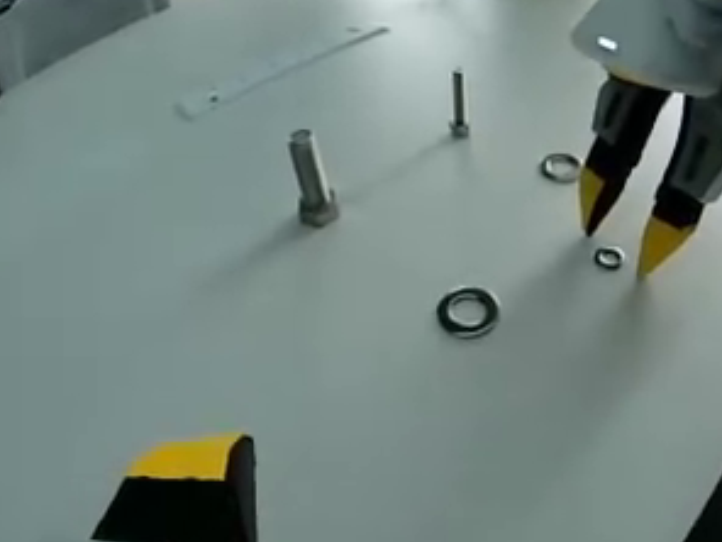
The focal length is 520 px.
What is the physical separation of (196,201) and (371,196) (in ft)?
0.51

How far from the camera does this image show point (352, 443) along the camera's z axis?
251mm

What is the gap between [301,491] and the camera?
0.778ft

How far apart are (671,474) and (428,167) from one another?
0.941 feet

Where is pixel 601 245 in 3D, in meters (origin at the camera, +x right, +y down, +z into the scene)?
(0.155, -0.015, 0.309)

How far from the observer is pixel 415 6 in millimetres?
707

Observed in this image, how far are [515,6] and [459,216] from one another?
490 millimetres

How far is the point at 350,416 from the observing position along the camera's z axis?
0.26m

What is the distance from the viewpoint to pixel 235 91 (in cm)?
57.0

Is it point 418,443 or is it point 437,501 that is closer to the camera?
point 437,501

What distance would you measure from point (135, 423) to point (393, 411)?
0.16 m

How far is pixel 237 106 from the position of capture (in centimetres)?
54.1

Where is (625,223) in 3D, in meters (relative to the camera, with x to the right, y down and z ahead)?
(0.179, -0.031, 0.318)

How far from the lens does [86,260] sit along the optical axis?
1.310ft

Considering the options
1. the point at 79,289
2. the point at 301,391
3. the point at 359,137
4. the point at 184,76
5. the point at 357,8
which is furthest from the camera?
the point at 357,8

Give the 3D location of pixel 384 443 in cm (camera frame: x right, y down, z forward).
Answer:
(0.8, 8.5, 24.8)

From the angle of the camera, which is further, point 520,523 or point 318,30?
point 318,30

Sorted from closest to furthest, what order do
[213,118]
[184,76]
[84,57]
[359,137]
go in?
[359,137], [213,118], [184,76], [84,57]

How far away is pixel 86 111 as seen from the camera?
64.1 centimetres

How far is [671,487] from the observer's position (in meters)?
0.19

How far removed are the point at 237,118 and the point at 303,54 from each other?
15.7 cm

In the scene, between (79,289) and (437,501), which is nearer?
(437,501)

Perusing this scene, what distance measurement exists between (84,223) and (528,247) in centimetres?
39.2
